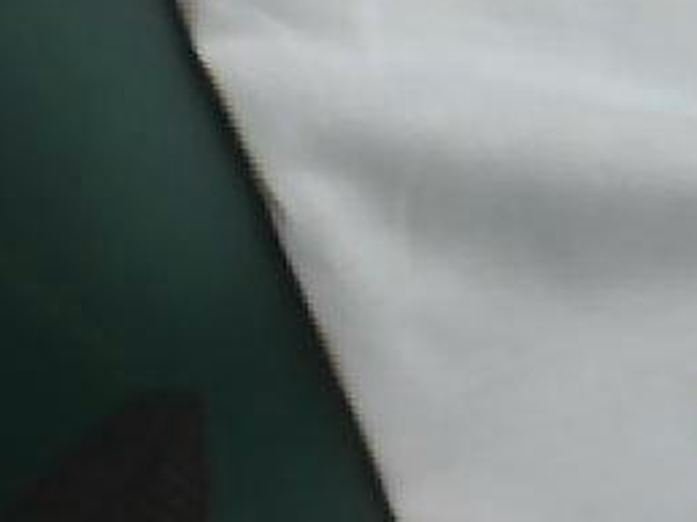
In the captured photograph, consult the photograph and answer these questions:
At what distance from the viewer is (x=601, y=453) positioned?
0.664ft

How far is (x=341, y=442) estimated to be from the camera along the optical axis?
0.632ft

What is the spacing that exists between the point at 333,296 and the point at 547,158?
3.8cm

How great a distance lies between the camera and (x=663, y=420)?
204 millimetres

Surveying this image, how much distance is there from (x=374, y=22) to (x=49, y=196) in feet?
0.163

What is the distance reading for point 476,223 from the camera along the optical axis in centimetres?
19.3

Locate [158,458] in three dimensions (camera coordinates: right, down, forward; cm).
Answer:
(-1.4, 1.5, 10.4)

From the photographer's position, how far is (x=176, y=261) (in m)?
0.184

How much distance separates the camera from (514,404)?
198 millimetres

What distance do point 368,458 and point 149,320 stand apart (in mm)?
37

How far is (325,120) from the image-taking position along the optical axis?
186 mm

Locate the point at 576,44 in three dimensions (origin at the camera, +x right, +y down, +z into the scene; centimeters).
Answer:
(3.4, -3.2, 19.5)

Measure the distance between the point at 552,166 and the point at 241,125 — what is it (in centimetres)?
4.6

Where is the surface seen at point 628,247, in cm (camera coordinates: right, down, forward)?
(4.2, -0.2, 20.0)

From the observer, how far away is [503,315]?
0.196 metres

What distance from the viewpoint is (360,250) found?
0.189 metres

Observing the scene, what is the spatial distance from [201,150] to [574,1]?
59 mm

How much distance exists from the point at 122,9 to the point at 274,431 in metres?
0.061
